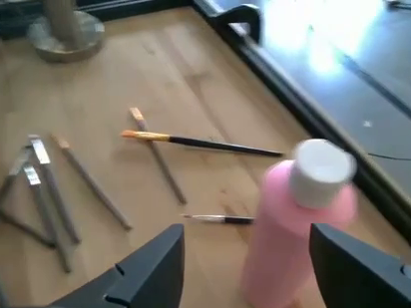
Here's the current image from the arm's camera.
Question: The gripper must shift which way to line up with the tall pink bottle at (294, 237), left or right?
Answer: right

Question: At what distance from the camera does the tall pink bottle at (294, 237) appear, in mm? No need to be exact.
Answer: approximately 159 millimeters

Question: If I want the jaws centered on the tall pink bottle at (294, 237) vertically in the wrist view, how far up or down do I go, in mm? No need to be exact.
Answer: down: 27 millimeters

